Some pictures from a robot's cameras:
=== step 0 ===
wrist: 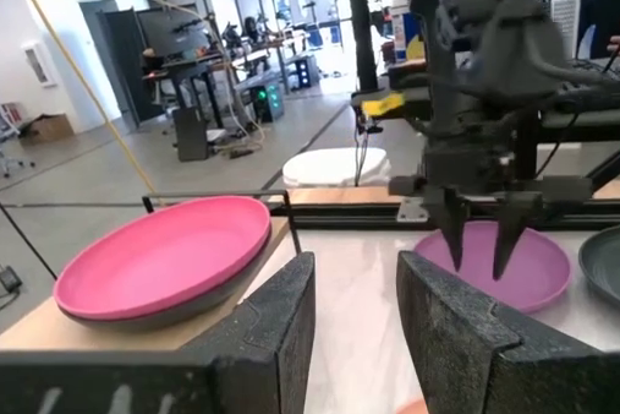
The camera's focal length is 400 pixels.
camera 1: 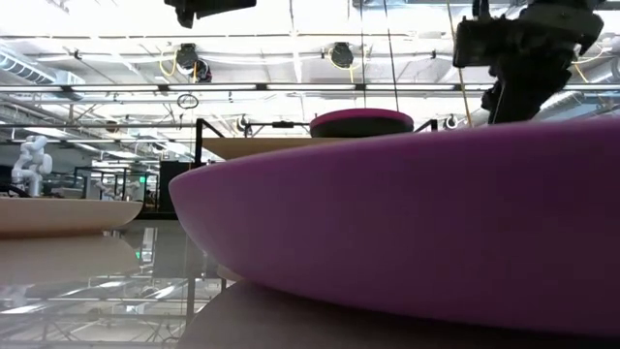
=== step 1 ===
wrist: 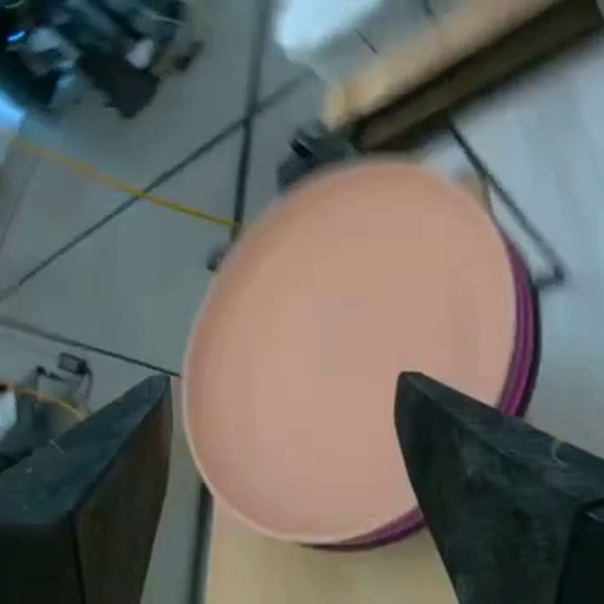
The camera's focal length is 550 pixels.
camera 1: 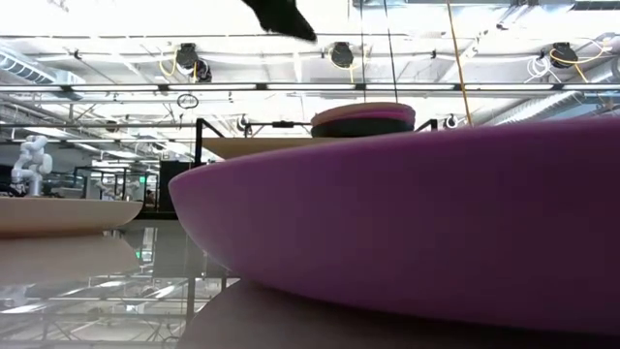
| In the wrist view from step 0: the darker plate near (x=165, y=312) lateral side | Left. |
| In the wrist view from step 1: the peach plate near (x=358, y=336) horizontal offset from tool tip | Right by 4.9 cm. |
